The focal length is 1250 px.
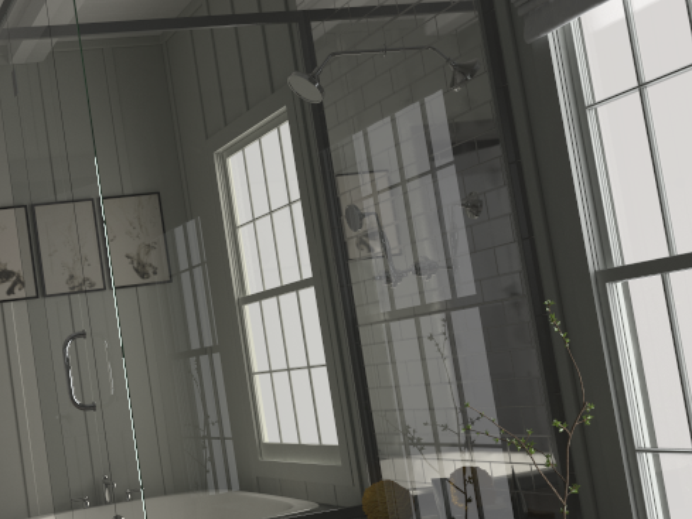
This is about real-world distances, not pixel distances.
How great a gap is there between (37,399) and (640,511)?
131 inches

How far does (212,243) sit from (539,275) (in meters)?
0.94

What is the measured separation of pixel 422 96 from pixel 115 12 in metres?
0.90

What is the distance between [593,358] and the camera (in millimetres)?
3408

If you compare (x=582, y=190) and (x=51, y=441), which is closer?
(x=582, y=190)

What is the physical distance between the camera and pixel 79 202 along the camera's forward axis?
11.0 feet

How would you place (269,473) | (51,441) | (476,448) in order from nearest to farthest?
(269,473) < (476,448) < (51,441)

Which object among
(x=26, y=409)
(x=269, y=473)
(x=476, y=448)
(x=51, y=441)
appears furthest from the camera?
(x=26, y=409)

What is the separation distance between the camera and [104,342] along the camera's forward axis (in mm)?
3286

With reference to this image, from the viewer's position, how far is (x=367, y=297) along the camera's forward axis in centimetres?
342

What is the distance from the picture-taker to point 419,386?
345cm

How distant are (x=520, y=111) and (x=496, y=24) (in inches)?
10.7

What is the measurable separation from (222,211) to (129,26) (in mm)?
546

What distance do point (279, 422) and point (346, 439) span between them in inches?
7.5

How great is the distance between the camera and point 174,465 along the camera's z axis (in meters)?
3.14

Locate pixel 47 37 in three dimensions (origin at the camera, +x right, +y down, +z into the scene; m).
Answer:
(-0.85, -0.64, 3.50)

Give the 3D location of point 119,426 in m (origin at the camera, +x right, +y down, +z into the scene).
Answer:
(-0.59, 0.44, 3.23)

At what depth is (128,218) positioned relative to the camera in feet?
10.4

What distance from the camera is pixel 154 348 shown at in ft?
10.4

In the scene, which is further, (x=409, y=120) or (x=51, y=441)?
(x=51, y=441)

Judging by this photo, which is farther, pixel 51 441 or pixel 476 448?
pixel 51 441

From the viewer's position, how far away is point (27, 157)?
3943mm

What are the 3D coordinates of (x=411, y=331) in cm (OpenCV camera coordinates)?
(17, 19, 347)
